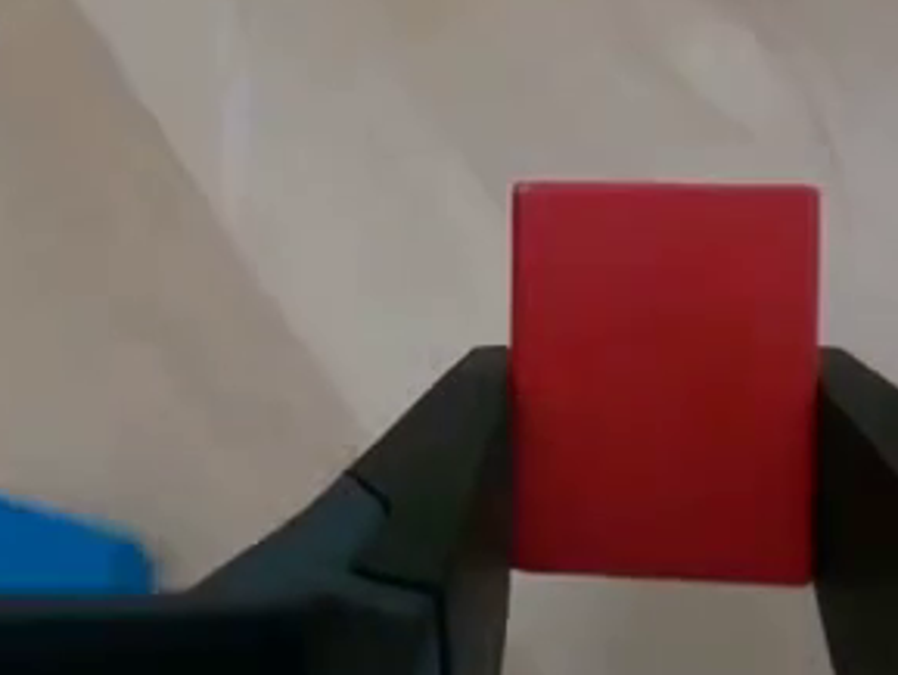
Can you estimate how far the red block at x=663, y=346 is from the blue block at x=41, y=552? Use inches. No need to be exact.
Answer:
About 5in.
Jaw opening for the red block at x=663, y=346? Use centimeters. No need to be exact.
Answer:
About 3cm.
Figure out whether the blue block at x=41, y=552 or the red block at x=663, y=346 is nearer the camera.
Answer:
The red block.
